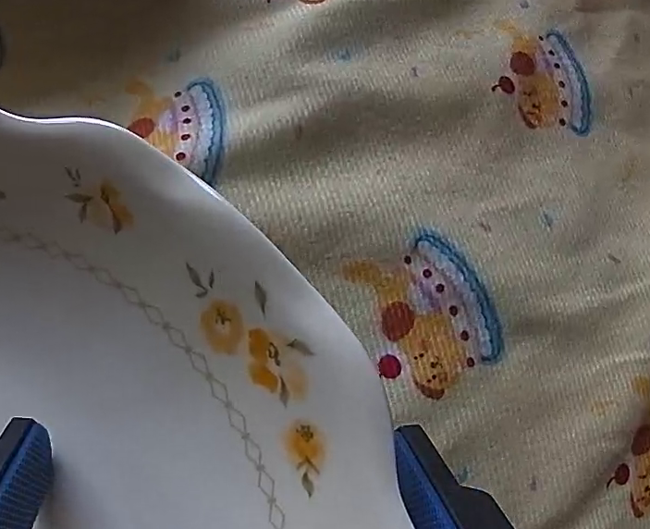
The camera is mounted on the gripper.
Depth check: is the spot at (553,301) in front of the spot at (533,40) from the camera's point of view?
Yes
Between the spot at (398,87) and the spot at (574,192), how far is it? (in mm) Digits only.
59
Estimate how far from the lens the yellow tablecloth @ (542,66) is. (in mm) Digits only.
165
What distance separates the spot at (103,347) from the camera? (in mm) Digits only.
114
